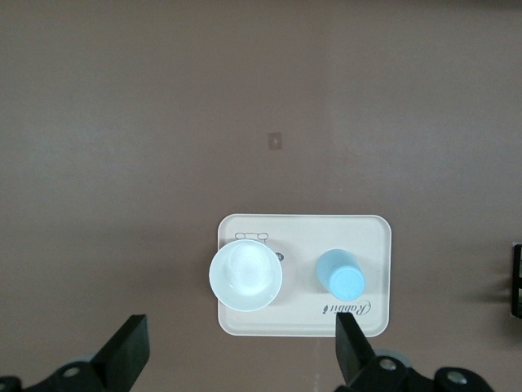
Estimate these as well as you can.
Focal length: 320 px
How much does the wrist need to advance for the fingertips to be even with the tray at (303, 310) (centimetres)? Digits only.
39.2
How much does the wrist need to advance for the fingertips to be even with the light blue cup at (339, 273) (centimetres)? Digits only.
31.1
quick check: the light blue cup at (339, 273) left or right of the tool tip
right
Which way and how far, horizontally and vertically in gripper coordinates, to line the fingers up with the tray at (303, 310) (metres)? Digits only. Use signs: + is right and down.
(0.082, 0.173)
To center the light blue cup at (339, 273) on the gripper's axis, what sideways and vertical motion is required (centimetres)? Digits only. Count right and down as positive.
(12.6, 7.9)
